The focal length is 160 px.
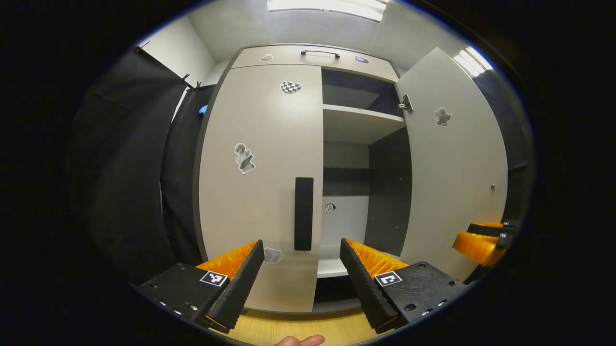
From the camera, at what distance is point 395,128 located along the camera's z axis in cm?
38.1

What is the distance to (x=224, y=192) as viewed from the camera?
25.9 centimetres

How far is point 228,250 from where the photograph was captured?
0.25 m

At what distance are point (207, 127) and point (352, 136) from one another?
1.440 feet

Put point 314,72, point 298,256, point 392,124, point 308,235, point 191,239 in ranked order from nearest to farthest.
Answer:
1. point 308,235
2. point 298,256
3. point 314,72
4. point 392,124
5. point 191,239

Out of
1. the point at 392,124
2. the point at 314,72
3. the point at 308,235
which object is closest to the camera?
the point at 308,235

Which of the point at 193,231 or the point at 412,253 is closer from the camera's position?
the point at 412,253

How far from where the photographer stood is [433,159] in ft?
0.80

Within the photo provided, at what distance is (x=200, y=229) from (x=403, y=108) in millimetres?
587

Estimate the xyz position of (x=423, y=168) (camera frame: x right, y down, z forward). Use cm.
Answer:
(26.5, -1.7, 27.6)

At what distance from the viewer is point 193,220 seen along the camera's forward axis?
0.60 meters

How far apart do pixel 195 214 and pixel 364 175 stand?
0.58 metres

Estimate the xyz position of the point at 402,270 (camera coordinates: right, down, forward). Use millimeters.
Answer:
(61, 69, 66)

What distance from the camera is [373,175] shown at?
562 mm

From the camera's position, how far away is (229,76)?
27.4cm

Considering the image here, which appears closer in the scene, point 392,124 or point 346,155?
point 392,124

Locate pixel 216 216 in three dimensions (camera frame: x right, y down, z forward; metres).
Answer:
(-0.176, 0.092, 0.253)

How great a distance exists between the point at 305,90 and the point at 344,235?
600mm

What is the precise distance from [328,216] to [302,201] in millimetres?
381

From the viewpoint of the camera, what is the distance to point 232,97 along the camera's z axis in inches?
10.70

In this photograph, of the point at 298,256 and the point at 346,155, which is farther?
the point at 346,155

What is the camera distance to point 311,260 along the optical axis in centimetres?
26.3

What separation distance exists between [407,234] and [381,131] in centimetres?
35.2
